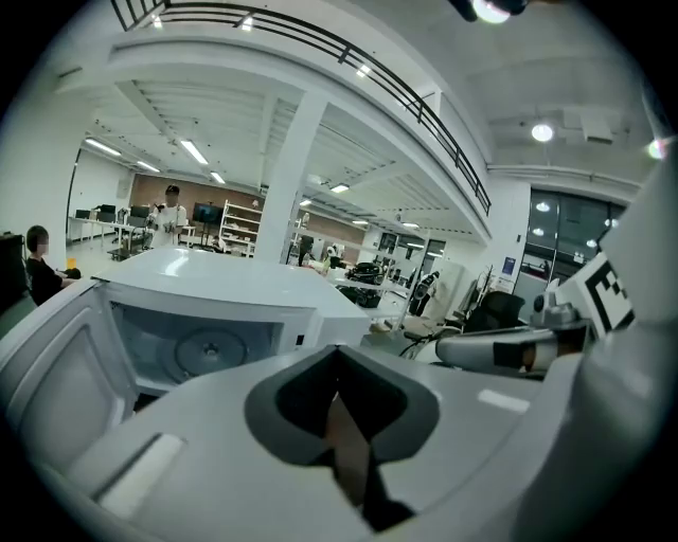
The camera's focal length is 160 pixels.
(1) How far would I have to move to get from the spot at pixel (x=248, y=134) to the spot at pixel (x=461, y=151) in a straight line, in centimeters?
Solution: 386.3 cm
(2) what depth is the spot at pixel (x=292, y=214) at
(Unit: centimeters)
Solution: 122.7 cm
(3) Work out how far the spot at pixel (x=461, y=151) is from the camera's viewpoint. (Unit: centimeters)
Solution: 220.0 cm
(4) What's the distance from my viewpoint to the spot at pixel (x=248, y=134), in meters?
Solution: 1.953 m
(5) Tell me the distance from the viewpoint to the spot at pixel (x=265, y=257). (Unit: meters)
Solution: 1.150 m
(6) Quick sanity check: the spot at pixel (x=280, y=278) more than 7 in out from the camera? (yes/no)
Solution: yes
